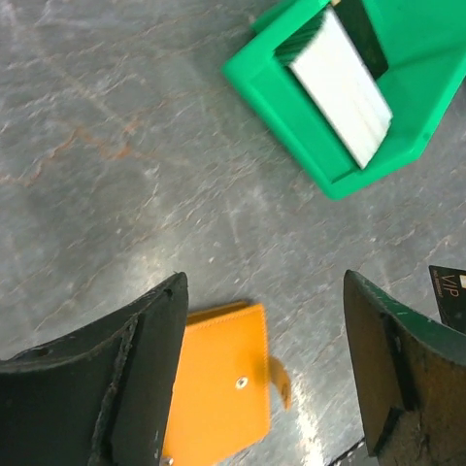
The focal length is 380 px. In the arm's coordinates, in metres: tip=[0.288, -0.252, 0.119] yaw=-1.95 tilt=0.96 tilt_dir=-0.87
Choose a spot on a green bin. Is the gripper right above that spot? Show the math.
Green bin: pixel (433, 39)
Going straight down, the gripper lands at: (168, 257)
Error right in the image ≈ 0.204 m
Error up in the image ≈ 0.168 m
Image right, in the arm's axes = (cos(yaw), sin(yaw)) = (cos(-1.95), sin(-1.95)) = (-0.370, -0.929)
Image up, in the arm's axes = (-sin(yaw), cos(yaw)) = (0.929, -0.370)
Move = error right · image right + error up · image up = 0.204 · (-0.370, -0.929) + 0.168 · (0.929, -0.370) = (0.081, -0.252) m
New position = tip + move = (0.288, -0.252) + (0.081, -0.252) = (0.369, -0.504) m
Length of the move = √(0.081² + (-0.252)²) = 0.265 m
Lined up (within 0.02 m)? 0.265 ≥ 0.02, so no
